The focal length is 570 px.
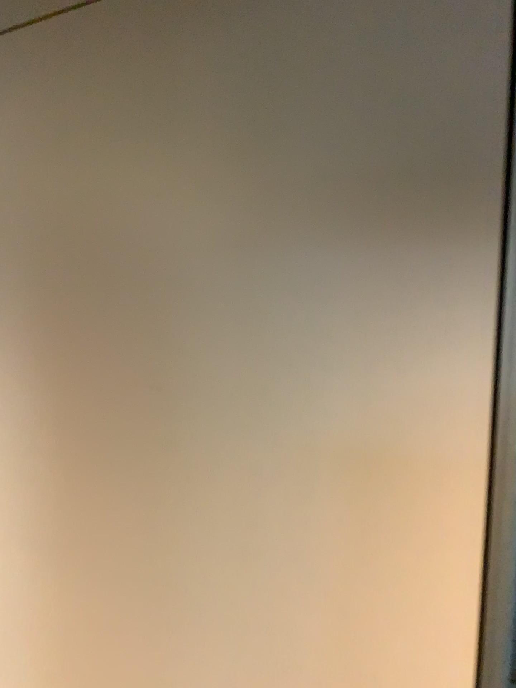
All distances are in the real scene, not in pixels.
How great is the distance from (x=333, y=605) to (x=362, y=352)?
349 millimetres

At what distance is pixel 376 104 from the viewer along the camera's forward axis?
72cm

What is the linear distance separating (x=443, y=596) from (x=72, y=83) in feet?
3.23

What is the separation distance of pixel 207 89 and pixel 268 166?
0.54 ft

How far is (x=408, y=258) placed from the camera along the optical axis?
2.31 feet

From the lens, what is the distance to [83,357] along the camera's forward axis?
1.02 metres

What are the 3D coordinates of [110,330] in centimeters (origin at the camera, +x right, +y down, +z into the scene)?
(-25, -1, 98)

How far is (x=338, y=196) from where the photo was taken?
75 centimetres

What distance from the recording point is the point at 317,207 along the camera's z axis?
77 centimetres

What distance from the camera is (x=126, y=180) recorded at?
0.94m

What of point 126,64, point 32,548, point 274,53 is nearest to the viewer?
point 274,53

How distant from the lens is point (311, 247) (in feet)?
2.54

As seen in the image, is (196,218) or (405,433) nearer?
(405,433)

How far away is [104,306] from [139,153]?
0.86ft

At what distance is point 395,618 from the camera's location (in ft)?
2.41

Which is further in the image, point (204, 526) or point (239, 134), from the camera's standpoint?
point (204, 526)

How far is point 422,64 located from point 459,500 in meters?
0.52

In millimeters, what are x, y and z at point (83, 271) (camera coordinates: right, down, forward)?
(-305, -114, 1005)

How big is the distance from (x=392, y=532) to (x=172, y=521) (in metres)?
0.37

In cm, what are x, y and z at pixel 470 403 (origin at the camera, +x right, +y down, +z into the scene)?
(25, 8, 67)

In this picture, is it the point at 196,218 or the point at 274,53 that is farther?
the point at 196,218

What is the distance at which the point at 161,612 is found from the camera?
949mm

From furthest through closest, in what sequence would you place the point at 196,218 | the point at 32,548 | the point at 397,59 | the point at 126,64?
the point at 32,548 → the point at 126,64 → the point at 196,218 → the point at 397,59
